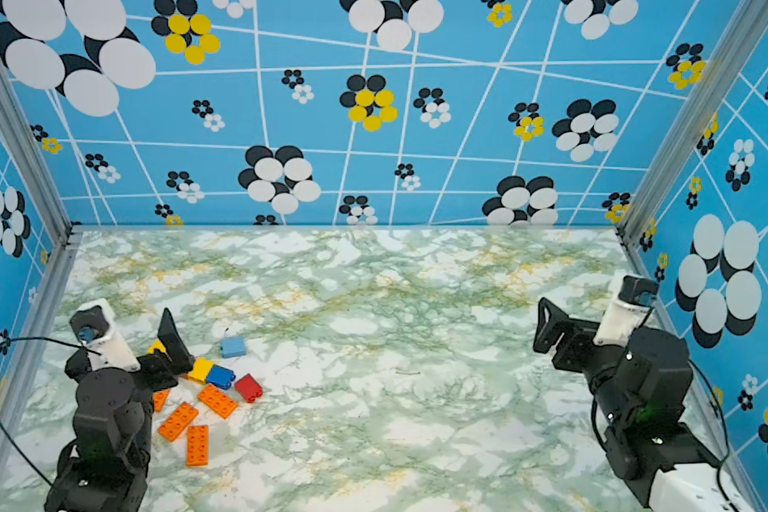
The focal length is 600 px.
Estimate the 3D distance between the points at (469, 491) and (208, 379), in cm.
44.7
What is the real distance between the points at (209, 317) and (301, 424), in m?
0.27
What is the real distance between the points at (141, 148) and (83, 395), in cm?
65.3
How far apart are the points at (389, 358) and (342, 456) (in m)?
0.20
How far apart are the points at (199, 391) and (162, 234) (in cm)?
38.3
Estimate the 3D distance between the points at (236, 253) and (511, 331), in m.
0.54
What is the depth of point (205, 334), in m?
1.06
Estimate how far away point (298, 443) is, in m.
0.94
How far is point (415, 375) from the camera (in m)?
1.01
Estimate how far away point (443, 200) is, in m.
1.21
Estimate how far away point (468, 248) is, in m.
1.20
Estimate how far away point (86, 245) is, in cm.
119.9
